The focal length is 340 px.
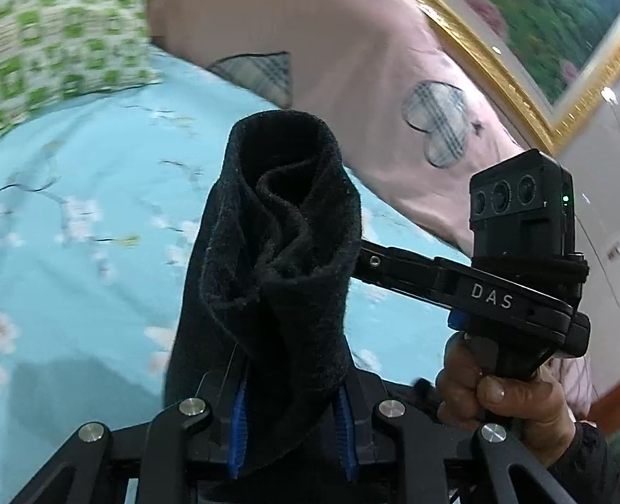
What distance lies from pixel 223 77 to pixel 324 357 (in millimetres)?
614

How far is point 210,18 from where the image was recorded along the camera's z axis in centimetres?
48.8

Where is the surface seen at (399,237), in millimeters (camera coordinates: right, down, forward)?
(181, -29, 668)

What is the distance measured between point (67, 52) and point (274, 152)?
0.393 m

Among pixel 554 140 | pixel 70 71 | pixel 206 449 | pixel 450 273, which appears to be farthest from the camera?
pixel 554 140

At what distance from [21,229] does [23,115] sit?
17.7cm

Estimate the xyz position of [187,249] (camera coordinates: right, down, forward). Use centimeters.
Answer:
(-12.4, -0.2, 33.0)

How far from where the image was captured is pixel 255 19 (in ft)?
1.627

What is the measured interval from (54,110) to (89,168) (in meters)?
0.118

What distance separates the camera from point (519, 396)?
0.155 metres

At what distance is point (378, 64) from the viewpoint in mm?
554

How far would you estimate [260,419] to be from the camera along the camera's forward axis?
108 millimetres

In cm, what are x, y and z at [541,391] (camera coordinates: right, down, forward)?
(13.9, 8.1, 15.5)

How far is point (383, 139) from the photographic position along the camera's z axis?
65.5cm

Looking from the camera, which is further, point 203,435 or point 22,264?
point 22,264

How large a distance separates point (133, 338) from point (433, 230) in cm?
70.9

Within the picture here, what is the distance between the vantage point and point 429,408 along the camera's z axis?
0.283m

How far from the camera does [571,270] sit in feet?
0.465

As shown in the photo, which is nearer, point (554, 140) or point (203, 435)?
point (203, 435)

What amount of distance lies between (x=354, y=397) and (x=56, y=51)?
45.9 centimetres

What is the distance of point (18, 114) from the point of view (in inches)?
10.05

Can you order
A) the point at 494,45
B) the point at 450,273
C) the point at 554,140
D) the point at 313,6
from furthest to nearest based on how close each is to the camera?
1. the point at 554,140
2. the point at 494,45
3. the point at 313,6
4. the point at 450,273

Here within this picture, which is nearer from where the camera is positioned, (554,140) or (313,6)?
(313,6)
